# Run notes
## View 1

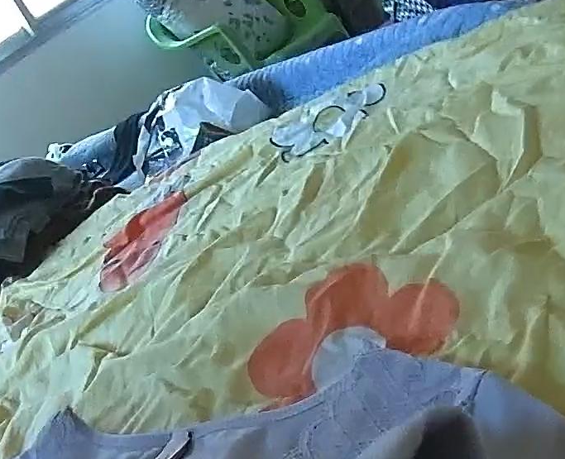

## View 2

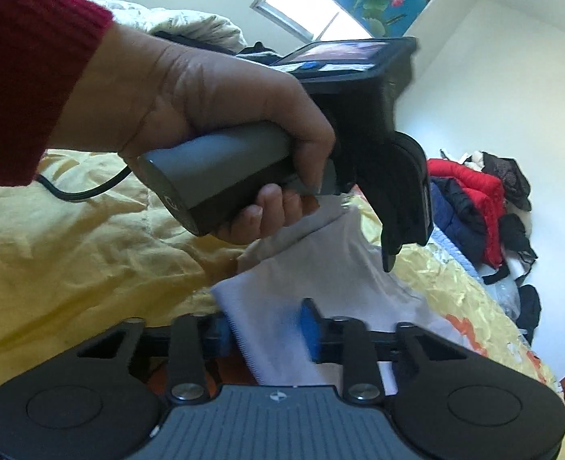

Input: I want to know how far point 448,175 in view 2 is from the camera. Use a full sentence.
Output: Measured from the camera, point 448,175 in view 2 is 149.7 centimeters away.
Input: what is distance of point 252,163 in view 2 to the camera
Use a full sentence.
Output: Seen from the camera, point 252,163 in view 2 lies at a depth of 11.5 centimeters.
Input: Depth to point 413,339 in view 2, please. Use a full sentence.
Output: Along the camera's viewing axis, point 413,339 in view 2 is 7.7 centimeters out.
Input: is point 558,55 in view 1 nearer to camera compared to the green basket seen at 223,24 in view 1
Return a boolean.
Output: true
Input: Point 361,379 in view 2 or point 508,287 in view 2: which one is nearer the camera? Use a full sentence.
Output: In the depth comparison of point 361,379 in view 2 and point 508,287 in view 2, the closer one is point 361,379 in view 2.
